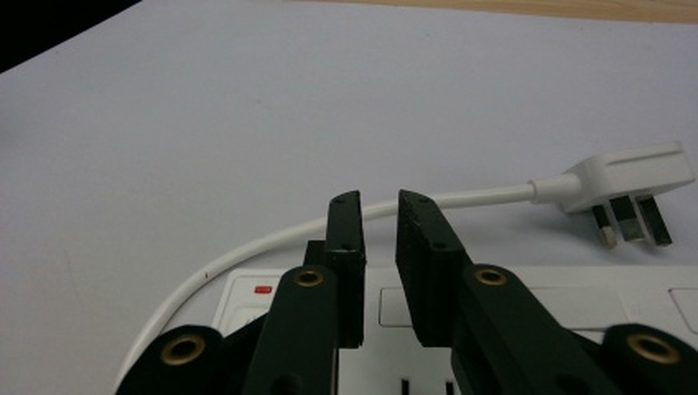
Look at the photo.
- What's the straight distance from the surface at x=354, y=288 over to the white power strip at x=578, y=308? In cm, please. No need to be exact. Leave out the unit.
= 8
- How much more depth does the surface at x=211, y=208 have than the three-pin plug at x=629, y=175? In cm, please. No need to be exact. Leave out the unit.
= 8
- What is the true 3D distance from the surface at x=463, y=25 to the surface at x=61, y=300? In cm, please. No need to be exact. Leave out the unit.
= 33
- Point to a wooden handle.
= Not found
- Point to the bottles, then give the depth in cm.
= No bottles visible
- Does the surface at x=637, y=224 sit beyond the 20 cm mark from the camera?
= No
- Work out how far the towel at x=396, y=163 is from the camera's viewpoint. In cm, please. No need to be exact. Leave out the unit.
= No towel in this image
